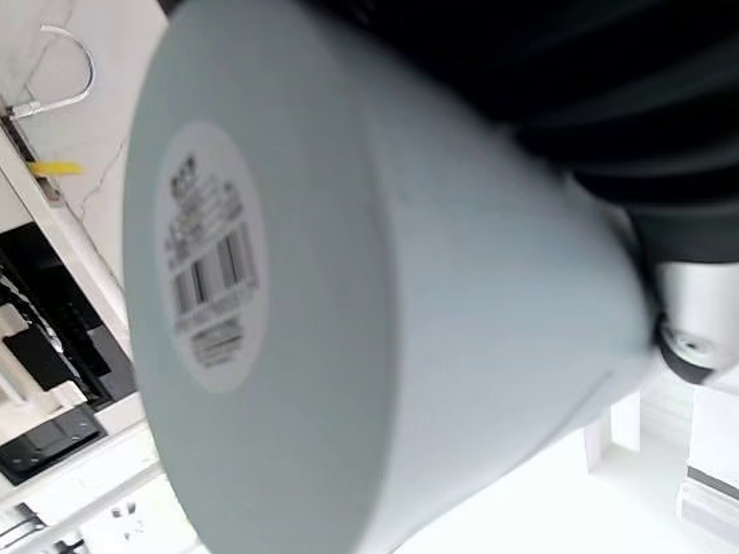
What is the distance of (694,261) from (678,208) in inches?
0.56

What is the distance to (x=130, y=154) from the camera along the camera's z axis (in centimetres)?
8.5

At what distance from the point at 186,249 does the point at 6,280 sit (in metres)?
1.31

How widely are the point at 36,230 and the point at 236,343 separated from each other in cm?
131.1

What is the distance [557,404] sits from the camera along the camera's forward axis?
63 millimetres

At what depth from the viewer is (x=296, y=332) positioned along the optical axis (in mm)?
52

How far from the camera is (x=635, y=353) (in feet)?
0.25

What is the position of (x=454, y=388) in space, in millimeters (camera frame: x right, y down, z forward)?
(10, 13, 48)

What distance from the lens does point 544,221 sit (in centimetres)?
5.7

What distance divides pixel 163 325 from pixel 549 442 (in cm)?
7.1

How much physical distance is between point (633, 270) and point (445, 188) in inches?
1.73

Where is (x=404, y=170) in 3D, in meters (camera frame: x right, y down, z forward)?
(0.004, -0.011, 0.046)

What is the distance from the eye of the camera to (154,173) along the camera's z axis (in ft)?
0.25

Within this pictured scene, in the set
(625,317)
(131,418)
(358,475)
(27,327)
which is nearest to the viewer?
(358,475)

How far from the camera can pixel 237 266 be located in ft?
0.20

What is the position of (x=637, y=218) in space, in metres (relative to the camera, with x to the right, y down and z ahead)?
(0.040, -0.009, 0.062)

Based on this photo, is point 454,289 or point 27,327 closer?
point 454,289

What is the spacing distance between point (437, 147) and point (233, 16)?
0.106ft

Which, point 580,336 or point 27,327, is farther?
point 27,327

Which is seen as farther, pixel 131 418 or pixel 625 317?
pixel 131 418

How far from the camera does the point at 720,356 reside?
0.254 feet

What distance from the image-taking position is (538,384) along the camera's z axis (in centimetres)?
5.8

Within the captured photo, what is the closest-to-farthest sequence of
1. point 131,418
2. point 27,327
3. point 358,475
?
point 358,475
point 27,327
point 131,418
